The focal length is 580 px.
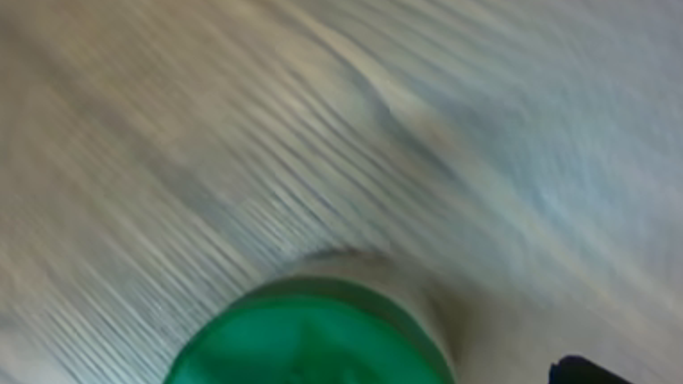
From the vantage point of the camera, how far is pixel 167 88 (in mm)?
212

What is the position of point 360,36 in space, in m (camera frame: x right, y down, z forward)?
(0.006, -0.055, 0.204)

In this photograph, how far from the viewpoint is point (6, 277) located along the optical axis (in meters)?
0.219

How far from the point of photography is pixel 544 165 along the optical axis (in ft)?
0.645

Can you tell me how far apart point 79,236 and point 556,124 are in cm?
17.6

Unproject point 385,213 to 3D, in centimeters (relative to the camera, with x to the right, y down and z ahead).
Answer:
(1.4, 0.7, 20.2)

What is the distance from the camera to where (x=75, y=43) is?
21.6 cm

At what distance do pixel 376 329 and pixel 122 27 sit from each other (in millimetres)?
162

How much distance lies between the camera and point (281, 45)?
8.14 inches

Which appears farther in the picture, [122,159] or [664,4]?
[122,159]

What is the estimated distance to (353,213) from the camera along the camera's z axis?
203mm

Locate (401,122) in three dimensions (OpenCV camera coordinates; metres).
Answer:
(0.020, -0.024, 0.202)

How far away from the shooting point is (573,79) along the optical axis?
0.196m

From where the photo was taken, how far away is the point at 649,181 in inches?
7.60

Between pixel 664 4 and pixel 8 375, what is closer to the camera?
pixel 664 4

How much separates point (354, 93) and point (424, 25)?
1.29 inches

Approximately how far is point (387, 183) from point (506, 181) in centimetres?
3.9

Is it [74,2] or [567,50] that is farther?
[74,2]

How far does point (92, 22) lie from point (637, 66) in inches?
7.62

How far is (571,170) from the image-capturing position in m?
0.196

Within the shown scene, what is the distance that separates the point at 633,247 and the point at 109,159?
183 millimetres
